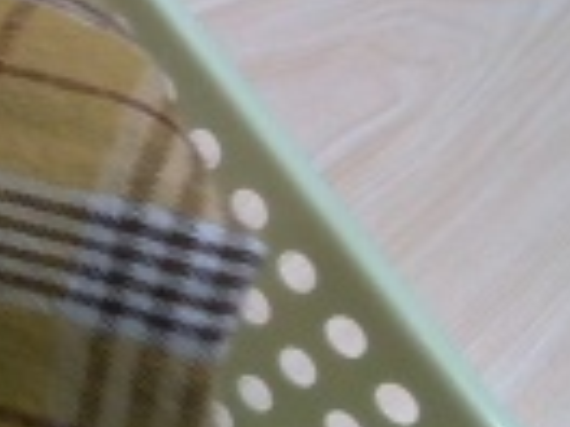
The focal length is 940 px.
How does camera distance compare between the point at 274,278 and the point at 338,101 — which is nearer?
the point at 274,278

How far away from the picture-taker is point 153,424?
7.8 centimetres

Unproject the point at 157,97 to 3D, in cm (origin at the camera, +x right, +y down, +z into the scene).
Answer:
(-1.2, -1.1, 8.5)

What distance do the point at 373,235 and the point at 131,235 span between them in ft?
0.78

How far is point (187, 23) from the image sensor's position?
0.607 feet

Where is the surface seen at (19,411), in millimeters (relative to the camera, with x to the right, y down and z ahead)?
(-23, 17, 79)

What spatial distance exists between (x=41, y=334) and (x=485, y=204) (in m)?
0.28

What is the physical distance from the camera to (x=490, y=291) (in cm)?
32.5

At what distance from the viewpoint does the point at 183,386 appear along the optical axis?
77 mm

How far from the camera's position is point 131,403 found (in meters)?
0.08

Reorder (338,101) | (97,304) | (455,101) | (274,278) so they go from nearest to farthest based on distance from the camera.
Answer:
(97,304) → (274,278) → (338,101) → (455,101)

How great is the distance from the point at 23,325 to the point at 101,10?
36 millimetres

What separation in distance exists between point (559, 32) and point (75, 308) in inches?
15.18

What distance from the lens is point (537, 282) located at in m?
0.34

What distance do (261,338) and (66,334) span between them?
0.12 metres

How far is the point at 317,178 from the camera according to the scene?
0.18 m

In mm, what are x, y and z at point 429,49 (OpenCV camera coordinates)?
(53, -63, 374)

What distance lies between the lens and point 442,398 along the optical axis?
179mm

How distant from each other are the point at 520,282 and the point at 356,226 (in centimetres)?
16.6

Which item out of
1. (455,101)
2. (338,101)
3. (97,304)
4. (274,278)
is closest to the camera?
(97,304)

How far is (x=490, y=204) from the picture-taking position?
347 millimetres
